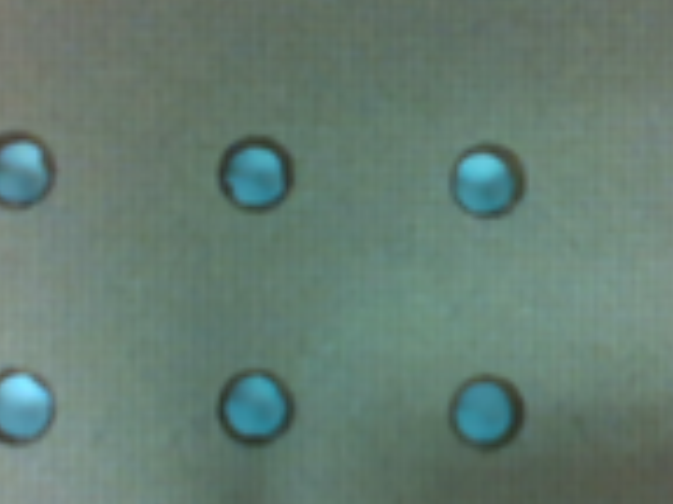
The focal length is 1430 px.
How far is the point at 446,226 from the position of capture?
0.156 metres

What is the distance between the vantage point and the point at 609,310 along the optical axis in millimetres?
156

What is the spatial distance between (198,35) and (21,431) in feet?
0.154

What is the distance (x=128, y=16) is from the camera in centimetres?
15.7

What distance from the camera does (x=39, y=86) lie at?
0.156 m

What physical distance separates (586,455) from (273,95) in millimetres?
52

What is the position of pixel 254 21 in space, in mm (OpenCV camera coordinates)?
(-9, -25, 157)

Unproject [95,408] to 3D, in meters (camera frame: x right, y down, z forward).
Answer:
(-0.026, 0.017, 0.154)

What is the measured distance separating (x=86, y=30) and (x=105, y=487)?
0.049 meters

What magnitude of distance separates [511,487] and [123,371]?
1.72 inches

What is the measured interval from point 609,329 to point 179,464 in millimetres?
49

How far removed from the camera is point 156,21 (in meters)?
0.157

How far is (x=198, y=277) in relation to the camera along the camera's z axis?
15.5cm

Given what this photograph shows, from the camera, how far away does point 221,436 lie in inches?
6.05

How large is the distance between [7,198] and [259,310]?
0.098 ft

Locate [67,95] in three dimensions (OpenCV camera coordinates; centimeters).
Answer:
(-2.9, -1.7, 15.6)

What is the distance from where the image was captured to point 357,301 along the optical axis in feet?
0.508

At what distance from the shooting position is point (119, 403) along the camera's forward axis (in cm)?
15.4
